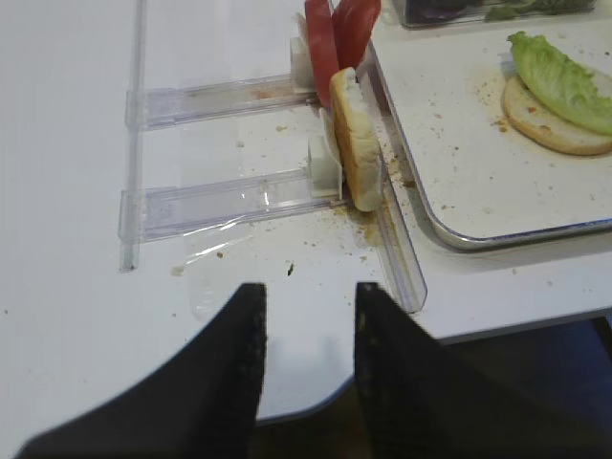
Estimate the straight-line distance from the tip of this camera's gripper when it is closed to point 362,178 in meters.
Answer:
0.150

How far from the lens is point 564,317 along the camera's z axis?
0.278 metres

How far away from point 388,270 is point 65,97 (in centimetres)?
30.0

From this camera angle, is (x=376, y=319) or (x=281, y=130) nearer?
(x=376, y=319)

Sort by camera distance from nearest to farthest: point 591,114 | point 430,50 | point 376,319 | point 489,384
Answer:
point 489,384, point 376,319, point 591,114, point 430,50

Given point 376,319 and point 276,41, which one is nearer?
point 376,319

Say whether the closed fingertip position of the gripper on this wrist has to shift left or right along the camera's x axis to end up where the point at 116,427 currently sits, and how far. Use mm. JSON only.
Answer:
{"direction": "left", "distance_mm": 25}

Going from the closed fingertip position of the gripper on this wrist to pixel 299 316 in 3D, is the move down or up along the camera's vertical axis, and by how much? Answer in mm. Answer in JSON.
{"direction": "down", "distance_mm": 38}

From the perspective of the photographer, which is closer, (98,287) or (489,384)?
(489,384)

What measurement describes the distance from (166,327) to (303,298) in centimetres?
8.3

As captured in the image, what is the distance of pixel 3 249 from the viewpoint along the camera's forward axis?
31.5 centimetres

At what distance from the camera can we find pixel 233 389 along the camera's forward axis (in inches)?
3.08

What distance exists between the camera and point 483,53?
0.399 metres

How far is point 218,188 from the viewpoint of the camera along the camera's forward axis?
33.5 cm

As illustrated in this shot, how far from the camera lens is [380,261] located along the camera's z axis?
0.300 metres

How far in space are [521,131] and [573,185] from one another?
54 mm

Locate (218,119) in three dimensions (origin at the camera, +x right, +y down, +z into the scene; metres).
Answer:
(-0.071, -0.070, 0.373)

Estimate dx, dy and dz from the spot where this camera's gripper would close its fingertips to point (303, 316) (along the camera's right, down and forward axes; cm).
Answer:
(-0.3, 3.7, 16.1)

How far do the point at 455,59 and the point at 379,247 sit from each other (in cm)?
19.1

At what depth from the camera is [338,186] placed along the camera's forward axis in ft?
1.019

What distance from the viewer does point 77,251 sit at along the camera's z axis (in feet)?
1.021

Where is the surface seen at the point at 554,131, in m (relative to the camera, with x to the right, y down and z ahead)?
(0.174, -0.054, 0.333)

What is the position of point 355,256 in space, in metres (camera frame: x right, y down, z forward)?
(0.031, 0.032, 0.302)

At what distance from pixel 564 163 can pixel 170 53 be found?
332mm

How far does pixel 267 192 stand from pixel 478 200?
14.5 cm

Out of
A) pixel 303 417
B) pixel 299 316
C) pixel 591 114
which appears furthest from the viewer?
pixel 591 114

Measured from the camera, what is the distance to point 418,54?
1.317 ft
